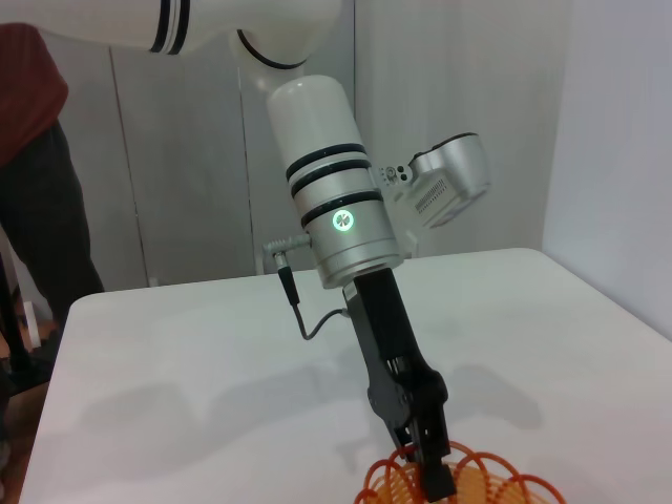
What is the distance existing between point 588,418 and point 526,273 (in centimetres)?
29.1

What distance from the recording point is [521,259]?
857 mm

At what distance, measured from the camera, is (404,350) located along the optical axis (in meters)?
0.39

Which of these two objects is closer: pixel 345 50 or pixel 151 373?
pixel 151 373

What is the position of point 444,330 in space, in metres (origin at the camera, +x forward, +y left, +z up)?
(0.679, -0.108, -0.081)

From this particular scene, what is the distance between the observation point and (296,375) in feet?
1.96

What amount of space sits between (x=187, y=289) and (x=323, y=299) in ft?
0.53

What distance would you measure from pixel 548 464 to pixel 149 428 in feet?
1.05

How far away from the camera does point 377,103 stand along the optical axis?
1.72 metres

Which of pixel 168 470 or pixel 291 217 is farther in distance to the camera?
pixel 291 217

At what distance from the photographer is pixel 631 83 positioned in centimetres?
67.8

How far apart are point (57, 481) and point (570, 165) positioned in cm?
65.4

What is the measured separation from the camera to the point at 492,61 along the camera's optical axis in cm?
106.8

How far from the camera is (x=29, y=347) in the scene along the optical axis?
200.0 cm

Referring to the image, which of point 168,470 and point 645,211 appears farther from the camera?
point 645,211

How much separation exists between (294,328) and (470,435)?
22.8 centimetres

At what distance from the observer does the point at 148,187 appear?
1.97 metres

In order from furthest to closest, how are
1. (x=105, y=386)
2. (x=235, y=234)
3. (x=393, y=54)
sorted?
(x=235, y=234)
(x=393, y=54)
(x=105, y=386)

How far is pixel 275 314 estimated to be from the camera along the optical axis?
27.64 inches

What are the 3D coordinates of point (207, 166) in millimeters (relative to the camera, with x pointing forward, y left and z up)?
(1962, 418, 270)

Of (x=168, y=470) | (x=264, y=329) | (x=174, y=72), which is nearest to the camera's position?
(x=168, y=470)

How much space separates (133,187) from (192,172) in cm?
18.4

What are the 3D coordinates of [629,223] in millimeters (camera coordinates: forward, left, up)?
(705, -315, 34)
